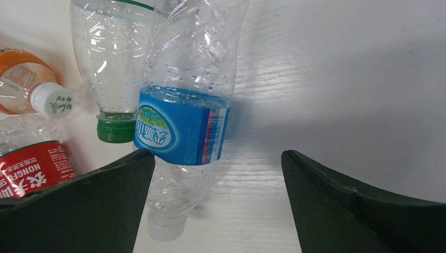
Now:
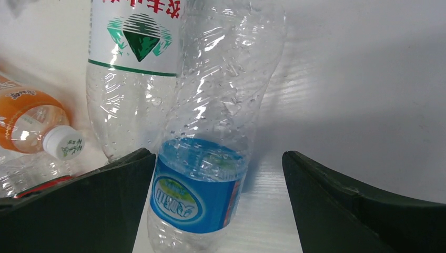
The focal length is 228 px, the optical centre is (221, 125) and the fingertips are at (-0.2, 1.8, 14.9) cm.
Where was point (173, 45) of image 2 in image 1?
out of view
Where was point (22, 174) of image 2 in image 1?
[9, 137]
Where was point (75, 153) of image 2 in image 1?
[65, 111]
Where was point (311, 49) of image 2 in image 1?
out of view
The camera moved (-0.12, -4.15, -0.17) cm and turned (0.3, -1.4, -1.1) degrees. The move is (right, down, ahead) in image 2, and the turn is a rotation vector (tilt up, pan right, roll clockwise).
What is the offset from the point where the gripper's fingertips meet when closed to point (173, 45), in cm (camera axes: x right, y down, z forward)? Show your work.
Same point in image 1: out of view, so can't triangulate
Depth ≈ 14.9 cm
Right of the camera = (x - centre x) * depth / focal length = (173 - 221) * 14.9 / 228 = -3.1 cm
Down from the camera = (y - centre y) * depth / focal length = (45 - 125) * 14.9 / 228 = -5.2 cm
From the fingertips = (right, down, depth) - fingertips = (-3.1, -5.2, 14.9) - (-0.2, 1.8, 14.9) = (-2.9, -7.0, 0.0) cm
Between the fingers? no
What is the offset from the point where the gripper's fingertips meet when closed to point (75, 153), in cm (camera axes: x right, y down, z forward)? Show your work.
Same point in image 1: (65, 111)
Lens distortion: small
Corrected for the turn = (65, 111) rotated by (-0.3, 1.4, 1.1) degrees = (73, 110)
Parallax in y = 110 - 153 = -43 px
Pixels from centre = 110 - 125 = -15 px
Depth = (focal length * move down - pixels from centre * move ahead) / parallax = (228 * (-4.15) - (-15) * (-0.17)) / (-43) = (-946.2 - 2.55) / (-43) = -948.75 / (-43) = 22.1 cm
Right of the camera = (x - centre x) * depth / focal length = (75 - 221) * 22.1 / 228 = -14.2 cm
Down from the camera = (y - centre y) * depth / focal length = (153 - 125) * 22.1 / 228 = 2.7 cm
From the fingertips = (right, down, depth) - fingertips = (-14.2, 2.7, 22.1) - (-0.2, 1.8, 14.9) = (-14.0, 0.9, 7.2) cm
Between the fingers? no
